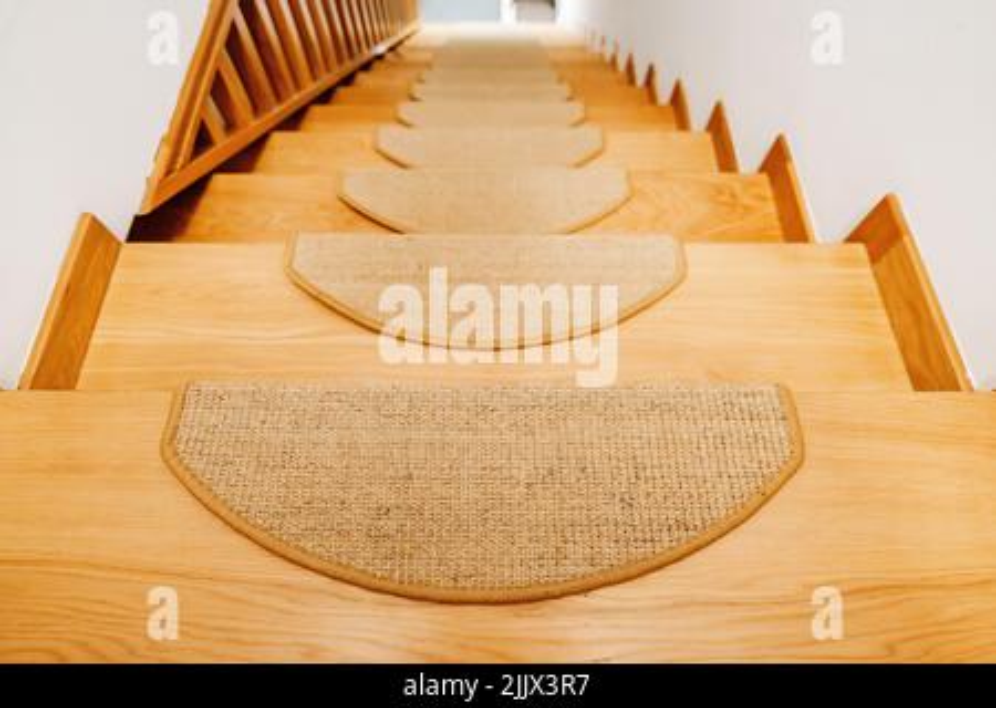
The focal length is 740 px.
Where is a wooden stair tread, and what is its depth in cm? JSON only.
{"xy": [671, 337], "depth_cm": 100.7}
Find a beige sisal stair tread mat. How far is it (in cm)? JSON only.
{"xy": [483, 476], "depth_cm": 80.9}
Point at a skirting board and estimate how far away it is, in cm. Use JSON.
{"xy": [910, 302], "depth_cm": 98.6}
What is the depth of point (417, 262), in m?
1.100
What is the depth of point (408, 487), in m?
0.802
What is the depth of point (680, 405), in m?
0.862
